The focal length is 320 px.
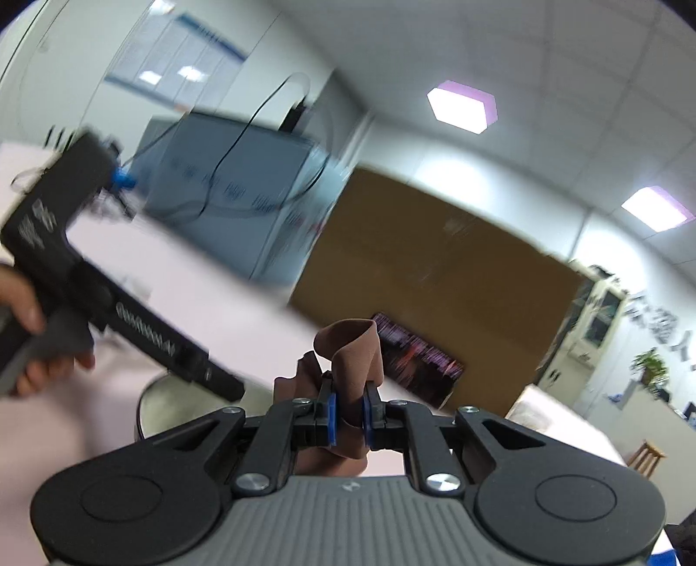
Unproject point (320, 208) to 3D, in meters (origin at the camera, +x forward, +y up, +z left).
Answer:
(0.667, 0.220, 0.065)

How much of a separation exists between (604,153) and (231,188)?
327.1 cm

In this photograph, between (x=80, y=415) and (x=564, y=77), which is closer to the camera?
(x=80, y=415)

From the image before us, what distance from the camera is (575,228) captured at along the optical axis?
3.186m

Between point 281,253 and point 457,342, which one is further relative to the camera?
point 281,253

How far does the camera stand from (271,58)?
2.441 m

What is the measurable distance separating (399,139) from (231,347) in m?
4.514

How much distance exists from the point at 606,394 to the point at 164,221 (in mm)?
4230

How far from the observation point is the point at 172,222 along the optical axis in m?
0.696

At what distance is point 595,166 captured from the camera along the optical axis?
2.406 meters

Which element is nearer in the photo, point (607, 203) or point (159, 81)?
point (159, 81)

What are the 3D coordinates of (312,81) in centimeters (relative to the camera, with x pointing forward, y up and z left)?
(301.3, 262.2, 43.9)

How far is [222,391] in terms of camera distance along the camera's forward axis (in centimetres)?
18.8

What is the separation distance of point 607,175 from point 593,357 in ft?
6.382

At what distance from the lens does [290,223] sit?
2.028 ft

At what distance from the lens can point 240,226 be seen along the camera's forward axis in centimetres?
61.8

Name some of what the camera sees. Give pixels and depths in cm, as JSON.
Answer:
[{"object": "brown cloth", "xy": [352, 352], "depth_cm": 12.0}]

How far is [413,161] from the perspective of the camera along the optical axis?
3997 millimetres
